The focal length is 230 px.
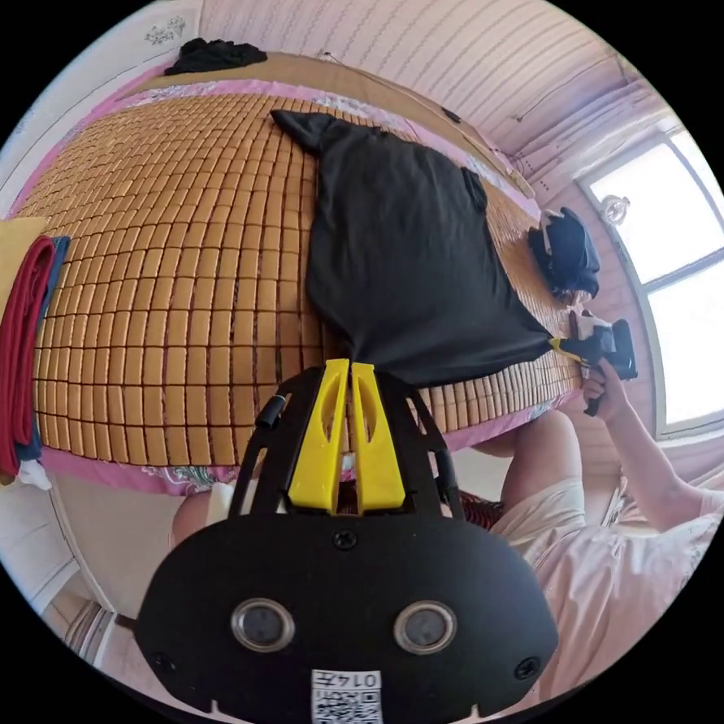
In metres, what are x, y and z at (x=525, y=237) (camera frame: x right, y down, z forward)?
(0.618, -0.464, 0.655)

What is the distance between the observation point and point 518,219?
688 millimetres

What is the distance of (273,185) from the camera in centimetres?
26.8

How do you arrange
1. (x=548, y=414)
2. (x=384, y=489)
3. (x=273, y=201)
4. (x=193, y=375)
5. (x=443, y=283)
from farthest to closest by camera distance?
(x=548, y=414), (x=443, y=283), (x=273, y=201), (x=193, y=375), (x=384, y=489)

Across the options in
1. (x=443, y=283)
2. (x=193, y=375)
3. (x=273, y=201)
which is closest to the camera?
(x=193, y=375)

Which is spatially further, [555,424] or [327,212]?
[555,424]

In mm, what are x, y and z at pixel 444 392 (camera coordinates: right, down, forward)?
(120, 44, 322)

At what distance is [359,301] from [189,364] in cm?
20.9

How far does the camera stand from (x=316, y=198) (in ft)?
0.963

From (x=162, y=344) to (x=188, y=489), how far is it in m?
0.161

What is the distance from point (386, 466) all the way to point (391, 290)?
0.882 ft

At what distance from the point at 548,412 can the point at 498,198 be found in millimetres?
776

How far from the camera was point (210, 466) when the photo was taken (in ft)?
0.607

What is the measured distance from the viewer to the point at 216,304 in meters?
0.213

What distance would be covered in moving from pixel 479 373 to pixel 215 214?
0.457m

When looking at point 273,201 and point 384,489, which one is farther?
point 273,201

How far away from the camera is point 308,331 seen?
25.1 cm

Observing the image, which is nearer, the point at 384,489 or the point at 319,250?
the point at 384,489

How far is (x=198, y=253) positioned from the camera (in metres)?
0.210

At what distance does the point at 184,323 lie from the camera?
19.5cm

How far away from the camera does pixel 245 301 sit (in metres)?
0.227

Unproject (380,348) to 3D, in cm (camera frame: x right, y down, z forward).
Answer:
(2.3, -1.7, 27.7)

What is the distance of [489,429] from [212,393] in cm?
44.2
